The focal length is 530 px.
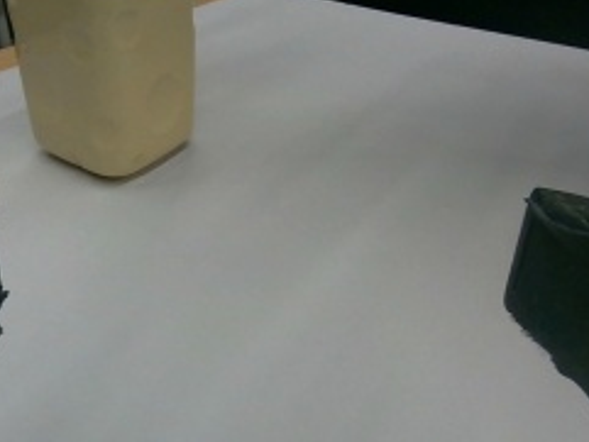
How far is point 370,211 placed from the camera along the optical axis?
0.310 metres

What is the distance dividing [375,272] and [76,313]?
142mm

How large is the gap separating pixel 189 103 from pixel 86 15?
0.091 metres

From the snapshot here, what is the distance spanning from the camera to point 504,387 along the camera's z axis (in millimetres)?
221

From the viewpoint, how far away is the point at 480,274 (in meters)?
0.276

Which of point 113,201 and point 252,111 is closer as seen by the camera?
point 113,201

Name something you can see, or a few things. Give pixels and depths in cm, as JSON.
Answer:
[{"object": "cup", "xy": [103, 69], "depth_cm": 25.5}]

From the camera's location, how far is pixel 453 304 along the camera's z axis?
0.256m

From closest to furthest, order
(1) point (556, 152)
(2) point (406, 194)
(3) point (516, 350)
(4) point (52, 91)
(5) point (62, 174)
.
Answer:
(3) point (516, 350)
(4) point (52, 91)
(5) point (62, 174)
(2) point (406, 194)
(1) point (556, 152)

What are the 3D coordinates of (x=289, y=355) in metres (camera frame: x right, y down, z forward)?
(-0.003, 0.055, 0.218)

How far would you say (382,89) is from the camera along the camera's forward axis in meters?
0.456

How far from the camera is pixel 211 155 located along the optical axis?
0.340m

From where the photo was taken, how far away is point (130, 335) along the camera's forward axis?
213mm

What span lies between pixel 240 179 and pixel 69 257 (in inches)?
4.54

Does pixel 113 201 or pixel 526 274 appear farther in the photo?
pixel 113 201

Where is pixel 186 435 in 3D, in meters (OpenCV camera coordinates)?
(-0.038, 0.075, 0.181)

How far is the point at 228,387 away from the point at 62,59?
184 millimetres

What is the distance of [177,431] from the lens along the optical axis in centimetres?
18.3
